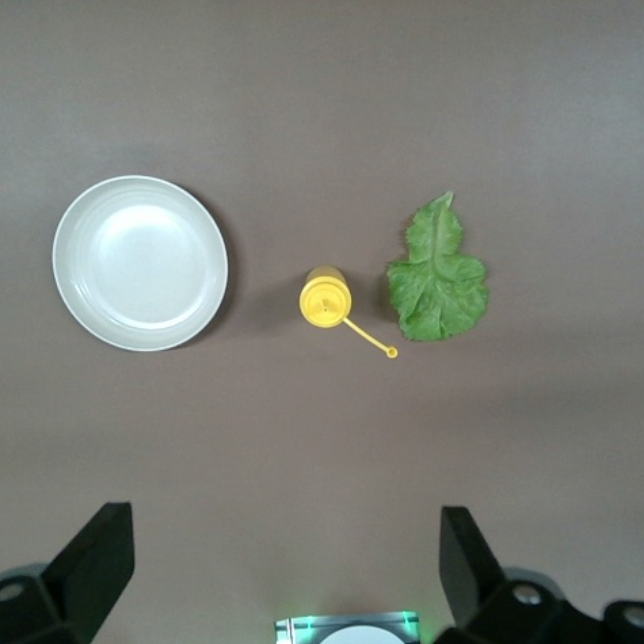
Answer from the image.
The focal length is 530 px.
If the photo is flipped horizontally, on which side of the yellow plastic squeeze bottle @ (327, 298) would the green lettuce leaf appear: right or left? Left
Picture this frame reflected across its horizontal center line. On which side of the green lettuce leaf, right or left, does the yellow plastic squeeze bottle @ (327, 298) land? Left
